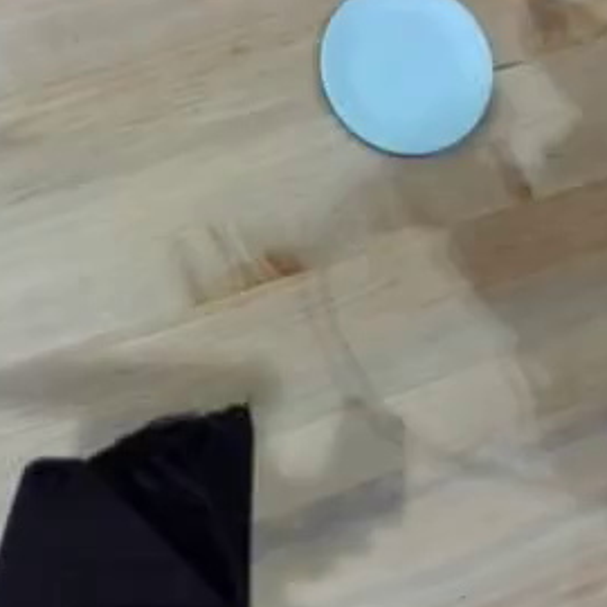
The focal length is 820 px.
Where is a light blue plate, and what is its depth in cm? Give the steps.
Position in the image: (405, 55)
Edges: (320, 67), (493, 67)
Apparent span = 493 - 320 = 173 px
Actual span ≈ 11.5 cm
Depth = focal length × actual span / apparent span = 820 × 11.5 / 173 = 54.5 cm
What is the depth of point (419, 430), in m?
0.52
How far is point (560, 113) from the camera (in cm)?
55.0
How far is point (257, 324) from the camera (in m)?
0.51
